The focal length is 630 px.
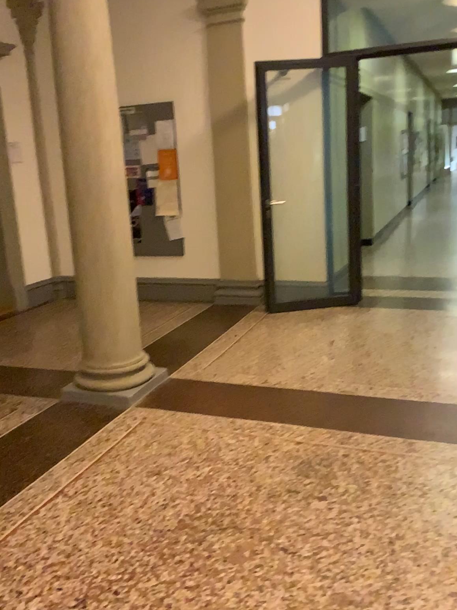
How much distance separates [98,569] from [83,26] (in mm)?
2907

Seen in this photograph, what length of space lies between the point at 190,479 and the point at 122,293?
57.3 inches

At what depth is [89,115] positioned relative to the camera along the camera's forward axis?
368cm

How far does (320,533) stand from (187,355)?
2.40 m

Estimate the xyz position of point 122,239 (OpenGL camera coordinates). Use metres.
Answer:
(-0.67, 0.41, -3.96)

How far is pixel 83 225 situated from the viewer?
3.86 m

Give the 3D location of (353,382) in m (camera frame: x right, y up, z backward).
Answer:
(0.81, -0.50, -4.17)

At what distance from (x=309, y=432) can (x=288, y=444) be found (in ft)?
0.59

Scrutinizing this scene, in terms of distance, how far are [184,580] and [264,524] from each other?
1.48ft

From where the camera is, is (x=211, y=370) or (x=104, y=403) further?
(x=211, y=370)

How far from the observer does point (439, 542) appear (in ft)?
8.13

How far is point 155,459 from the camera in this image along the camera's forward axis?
3.23 metres

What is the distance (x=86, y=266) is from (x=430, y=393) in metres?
2.26

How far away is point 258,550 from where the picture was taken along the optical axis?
2461 mm

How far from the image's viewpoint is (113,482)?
3.01 meters

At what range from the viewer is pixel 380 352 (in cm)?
469

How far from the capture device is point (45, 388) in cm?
438

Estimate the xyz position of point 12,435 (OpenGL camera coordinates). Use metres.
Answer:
(-1.24, -0.75, -3.61)

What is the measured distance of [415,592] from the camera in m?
2.21
